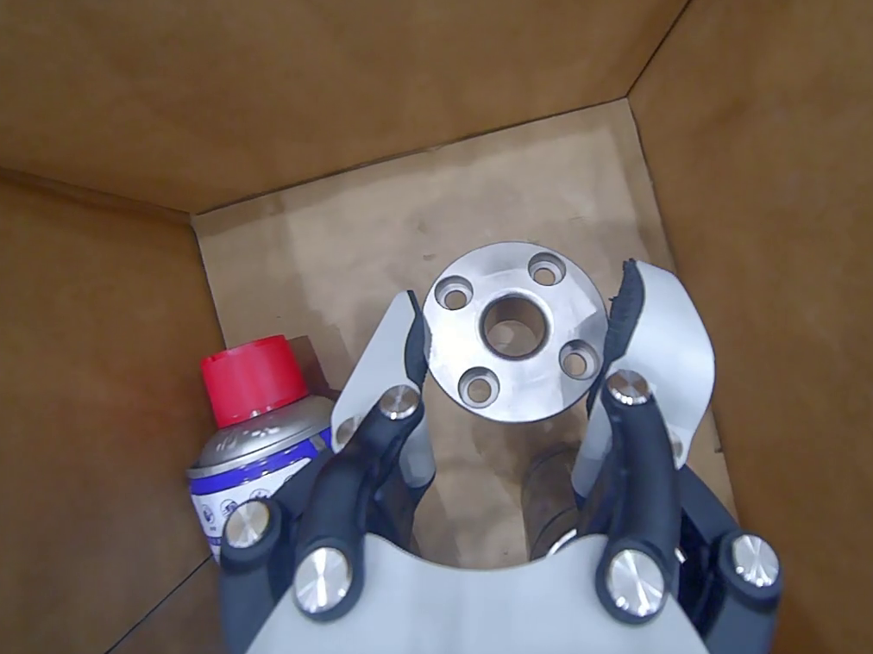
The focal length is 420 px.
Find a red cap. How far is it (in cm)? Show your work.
Position in the image: (253, 377)
Edges: (242, 346), (264, 413)
Size in pixels = √((264 − 242)² + (413 − 346)²) = 71 px
Physical size ≈ 2.6 cm
Depth = focal length × physical size ÷ size in pixels = 420 × 2.6 ÷ 71 = 15.4 cm
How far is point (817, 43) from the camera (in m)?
0.085
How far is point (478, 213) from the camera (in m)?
0.192
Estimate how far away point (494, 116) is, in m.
0.174
